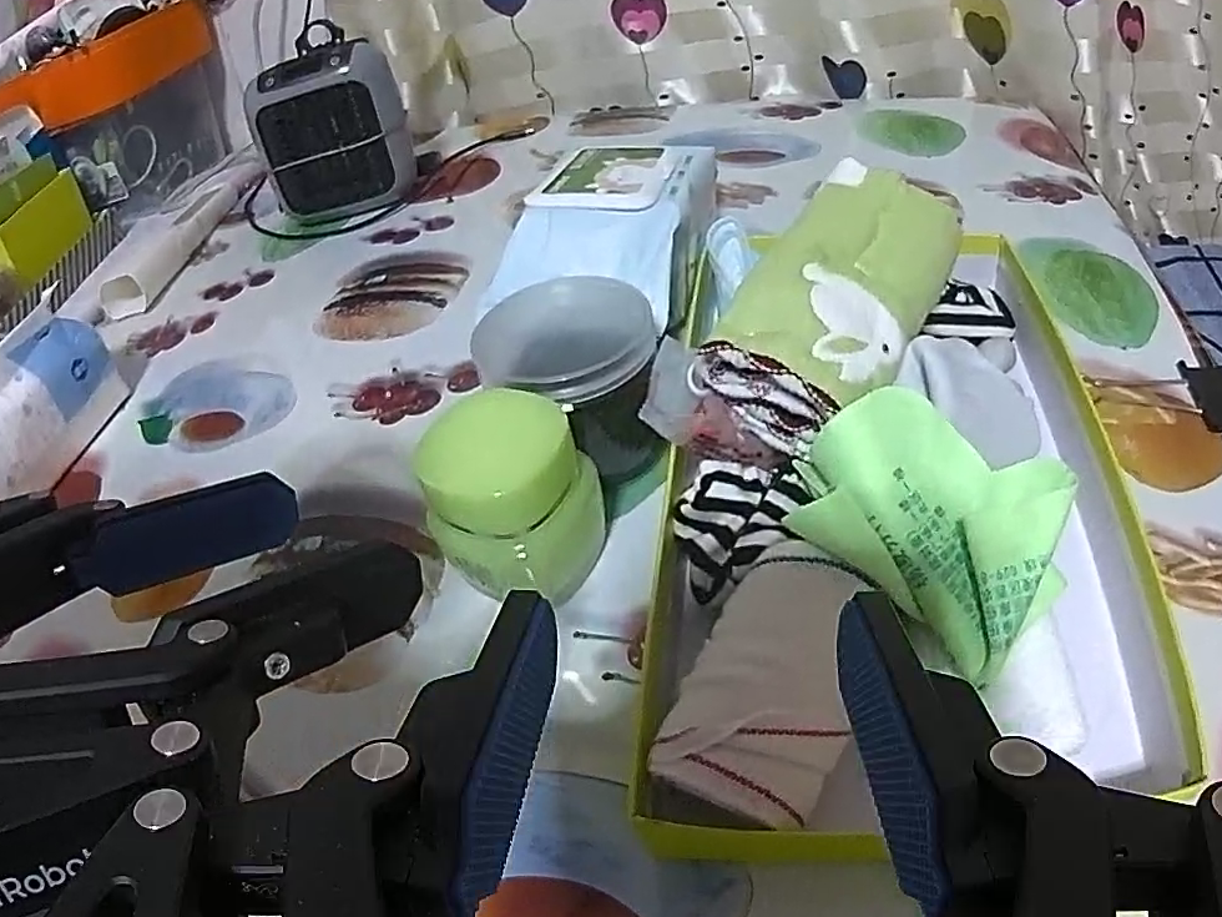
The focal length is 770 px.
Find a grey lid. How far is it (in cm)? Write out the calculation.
Position in the image: (566, 339)
Opposite edges: (480, 376), (649, 304)
Span in pixels = √((649 - 480)² + (376 - 304)²) = 184 px
Actual span ≈ 6.7 cm
Depth = focal length × actual span / span in pixels = 770 × 6.7 / 184 = 28.0 cm
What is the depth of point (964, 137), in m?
0.530
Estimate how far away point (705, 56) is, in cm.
65.2
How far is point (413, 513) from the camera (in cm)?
29.7
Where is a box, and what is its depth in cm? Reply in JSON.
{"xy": [1114, 615], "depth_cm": 21.8}
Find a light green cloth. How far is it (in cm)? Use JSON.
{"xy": [954, 537], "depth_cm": 20.1}
